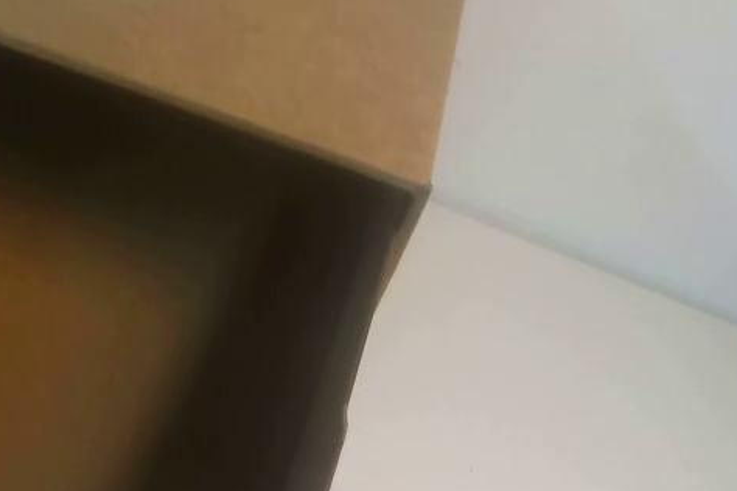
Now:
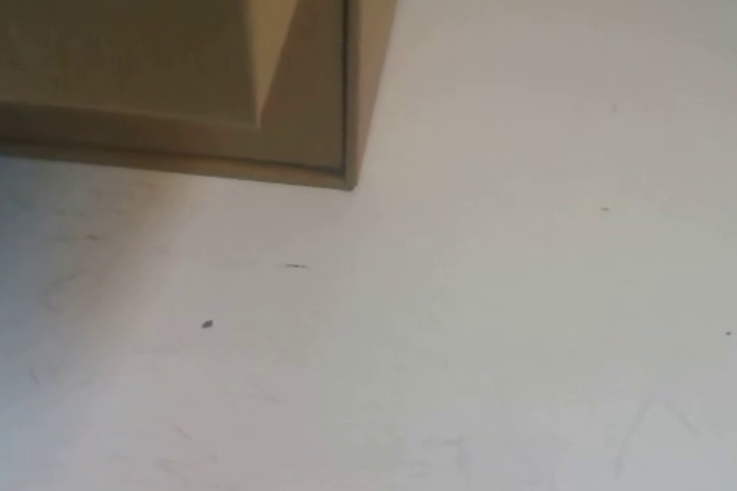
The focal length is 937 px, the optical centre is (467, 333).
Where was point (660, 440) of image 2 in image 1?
out of view
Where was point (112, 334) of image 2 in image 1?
out of view
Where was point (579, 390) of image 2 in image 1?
out of view
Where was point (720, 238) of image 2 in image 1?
out of view
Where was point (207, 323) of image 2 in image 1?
out of view
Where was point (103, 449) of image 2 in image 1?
out of view
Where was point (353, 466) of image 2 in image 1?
out of view
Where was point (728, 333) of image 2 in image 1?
out of view
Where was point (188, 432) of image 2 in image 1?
out of view
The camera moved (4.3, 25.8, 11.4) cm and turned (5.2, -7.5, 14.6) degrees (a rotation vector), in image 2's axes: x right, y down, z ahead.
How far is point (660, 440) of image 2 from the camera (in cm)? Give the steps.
Match in image 1: out of view, so can't triangulate
Estimated depth ≈ 31.2 cm
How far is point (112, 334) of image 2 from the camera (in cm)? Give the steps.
Match in image 1: out of view, so can't triangulate
Estimated depth ≈ 33.0 cm
